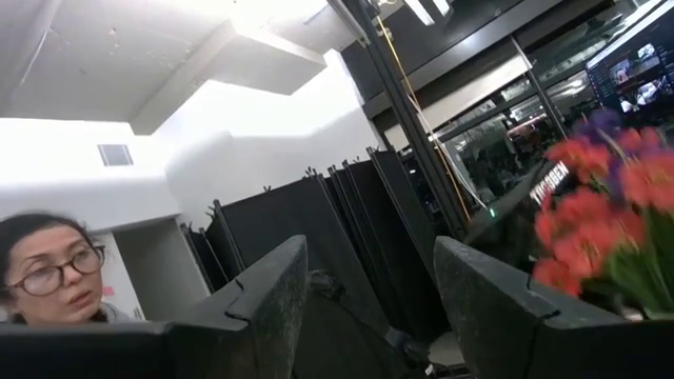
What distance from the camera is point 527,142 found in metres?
3.387

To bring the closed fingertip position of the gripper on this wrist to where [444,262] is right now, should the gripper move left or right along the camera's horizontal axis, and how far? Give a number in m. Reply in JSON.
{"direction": "right", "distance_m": 0.018}

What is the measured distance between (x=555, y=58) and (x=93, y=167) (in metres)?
4.283

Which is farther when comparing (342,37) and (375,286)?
(342,37)

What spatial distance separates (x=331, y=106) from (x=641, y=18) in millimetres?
2765

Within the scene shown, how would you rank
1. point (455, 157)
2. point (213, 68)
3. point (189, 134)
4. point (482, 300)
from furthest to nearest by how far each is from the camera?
point (455, 157) > point (189, 134) > point (213, 68) > point (482, 300)

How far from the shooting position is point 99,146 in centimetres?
295.3

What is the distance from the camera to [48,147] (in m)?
2.605

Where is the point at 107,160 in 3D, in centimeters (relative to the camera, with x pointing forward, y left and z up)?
(296.6, 207.4, 25.3)

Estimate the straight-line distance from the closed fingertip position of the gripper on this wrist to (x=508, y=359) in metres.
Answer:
0.050

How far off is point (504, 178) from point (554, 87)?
96.8cm

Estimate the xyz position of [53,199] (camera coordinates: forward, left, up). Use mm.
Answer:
(2500, 2159, -76)

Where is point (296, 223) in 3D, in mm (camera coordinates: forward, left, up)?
(2543, 351, -256)

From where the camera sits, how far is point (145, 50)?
2.586 meters

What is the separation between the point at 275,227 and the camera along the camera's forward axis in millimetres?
2448

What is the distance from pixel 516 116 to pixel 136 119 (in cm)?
374.3

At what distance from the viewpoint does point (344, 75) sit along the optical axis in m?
3.629

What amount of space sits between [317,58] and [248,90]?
0.825m

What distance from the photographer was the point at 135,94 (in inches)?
116.34

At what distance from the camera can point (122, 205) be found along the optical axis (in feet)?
9.620

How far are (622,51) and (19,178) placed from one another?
3.502 metres

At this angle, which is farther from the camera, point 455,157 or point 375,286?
point 455,157

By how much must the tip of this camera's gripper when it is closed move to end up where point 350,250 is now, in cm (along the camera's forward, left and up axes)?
(260.1, -4.2, -46.4)

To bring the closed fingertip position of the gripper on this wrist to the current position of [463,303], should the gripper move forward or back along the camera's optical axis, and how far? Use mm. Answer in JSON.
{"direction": "back", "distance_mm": 24}

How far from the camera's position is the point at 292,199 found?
2.592 meters

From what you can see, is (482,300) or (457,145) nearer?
(482,300)

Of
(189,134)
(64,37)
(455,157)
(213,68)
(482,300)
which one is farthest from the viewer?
(455,157)
